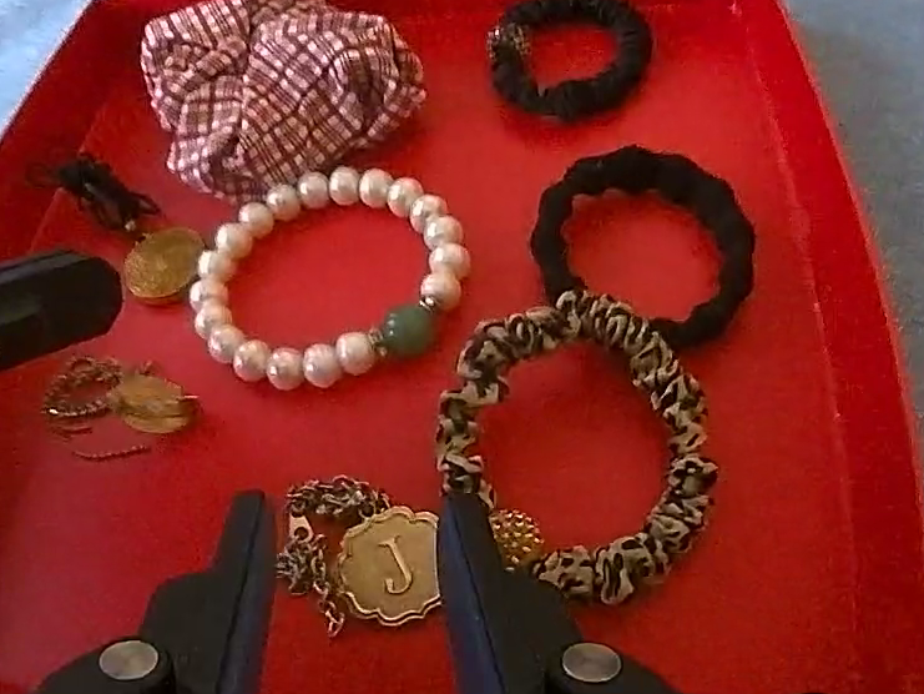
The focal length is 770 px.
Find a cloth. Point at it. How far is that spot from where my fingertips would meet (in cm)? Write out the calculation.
Where the fingertips would meet: pixel (356, 527), depth ≈ 12.9 cm
Cloth: pixel (263, 83), depth ≈ 20.6 cm
Forward = object depth - fingertip depth = 20.6 - 12.9 = 7.7 cm
Right of the fingertips ≈ -2.5 cm
Down from the fingertips ≈ -10.1 cm
Distance = √(forward² + right² + down²) = √(7.7² + (-2.5)² + (-10.1)²) = 12.9 cm
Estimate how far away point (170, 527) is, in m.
0.167
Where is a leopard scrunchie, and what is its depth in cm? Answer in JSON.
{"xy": [610, 573], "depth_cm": 12.7}
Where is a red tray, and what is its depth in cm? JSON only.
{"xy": [35, 556], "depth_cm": 17.1}
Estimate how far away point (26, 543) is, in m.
0.174
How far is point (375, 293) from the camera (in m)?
0.188
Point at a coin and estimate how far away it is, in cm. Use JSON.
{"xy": [160, 268], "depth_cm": 20.9}
